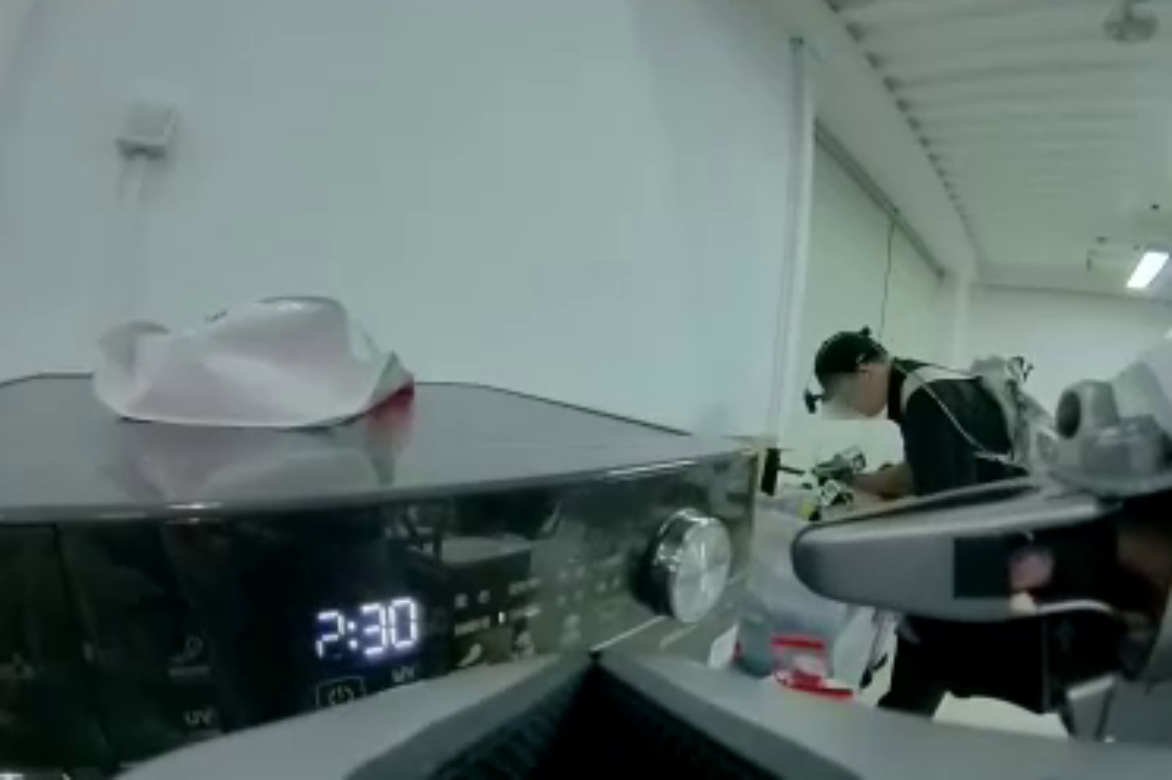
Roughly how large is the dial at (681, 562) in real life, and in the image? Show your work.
Physical span ≈ 6.1 cm
Opposite edges: (657, 613), (706, 514)
Span in pixels = √((706 - 657)² + (613 - 514)²) = 110 px
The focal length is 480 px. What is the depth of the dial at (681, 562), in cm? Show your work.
Distance = focal length × physical span / span in pixels = 480 × 6.1 / 110 = 26.6 cm
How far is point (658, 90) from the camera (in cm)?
118.8
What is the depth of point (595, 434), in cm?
33.7
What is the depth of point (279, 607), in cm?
13.7
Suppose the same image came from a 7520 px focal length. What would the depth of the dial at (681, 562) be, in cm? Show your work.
Distance = focal length × physical span / span in pixels = 7520 × 6.1 / 110 = 417.0 cm
